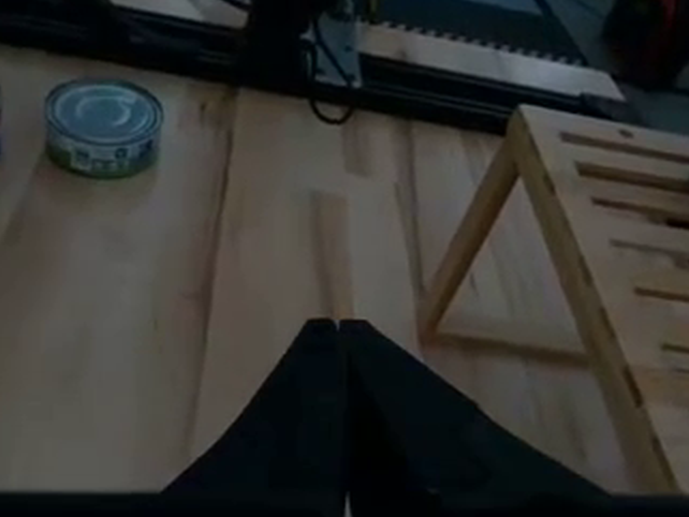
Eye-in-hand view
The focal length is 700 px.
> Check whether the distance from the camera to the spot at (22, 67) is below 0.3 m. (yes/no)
No.
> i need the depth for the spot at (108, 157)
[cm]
Around 48.0 cm.
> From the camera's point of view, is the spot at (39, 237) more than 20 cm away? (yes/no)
Yes.
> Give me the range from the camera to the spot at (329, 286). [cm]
It's 47.2 cm away.
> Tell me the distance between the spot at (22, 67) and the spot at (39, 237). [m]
0.211 m or so.
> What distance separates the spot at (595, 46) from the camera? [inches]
The depth is 111.3 in.
